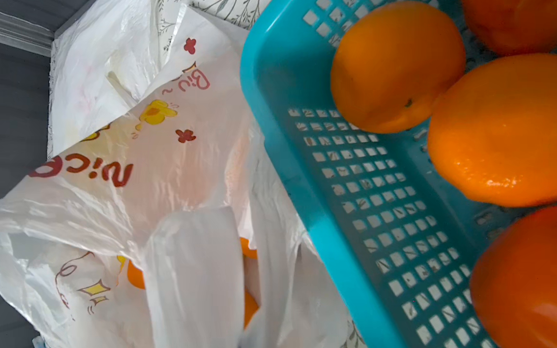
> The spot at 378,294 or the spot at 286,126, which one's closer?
The spot at 378,294
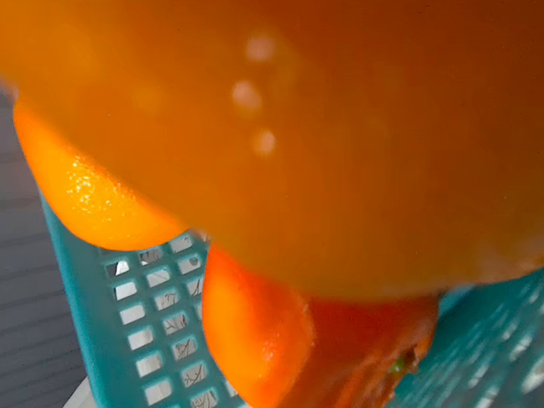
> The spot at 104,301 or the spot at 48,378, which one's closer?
The spot at 104,301
